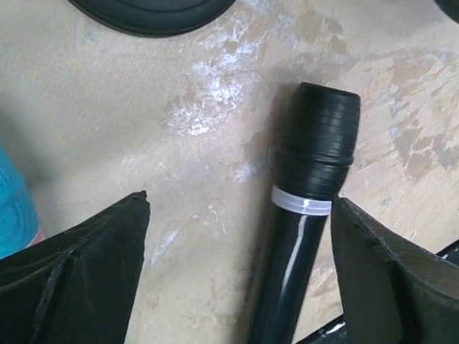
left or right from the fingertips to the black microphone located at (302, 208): Right
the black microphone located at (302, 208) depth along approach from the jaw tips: 1.6 in
